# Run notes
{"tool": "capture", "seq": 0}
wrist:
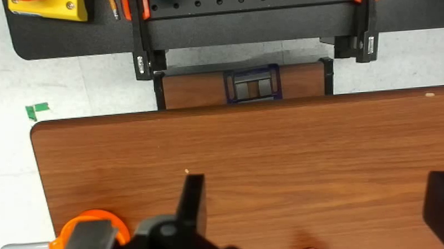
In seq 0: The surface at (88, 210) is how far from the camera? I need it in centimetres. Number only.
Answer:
55.1
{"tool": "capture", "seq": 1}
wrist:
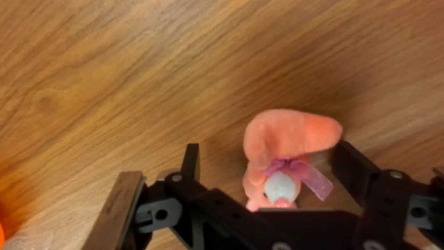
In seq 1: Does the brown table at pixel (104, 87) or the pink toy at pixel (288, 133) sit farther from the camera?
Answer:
brown table
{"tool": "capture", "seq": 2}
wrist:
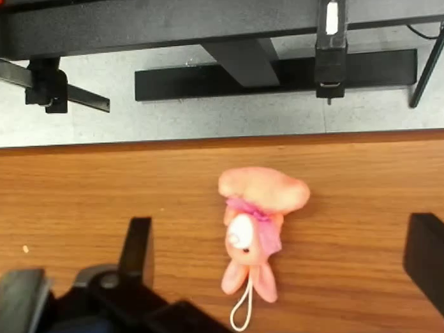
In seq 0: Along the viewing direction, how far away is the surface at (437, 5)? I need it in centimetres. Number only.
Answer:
49.4
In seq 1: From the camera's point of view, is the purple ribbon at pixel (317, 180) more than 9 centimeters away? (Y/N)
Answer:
Y
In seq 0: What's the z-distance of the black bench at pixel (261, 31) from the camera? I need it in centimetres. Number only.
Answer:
50.7
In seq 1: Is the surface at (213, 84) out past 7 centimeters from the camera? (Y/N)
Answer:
Y
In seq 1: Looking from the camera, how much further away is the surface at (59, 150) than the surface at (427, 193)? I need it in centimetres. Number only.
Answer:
9.2
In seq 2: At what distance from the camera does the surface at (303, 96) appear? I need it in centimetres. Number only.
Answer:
109.8
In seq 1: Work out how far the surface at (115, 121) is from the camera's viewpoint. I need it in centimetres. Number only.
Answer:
18.9
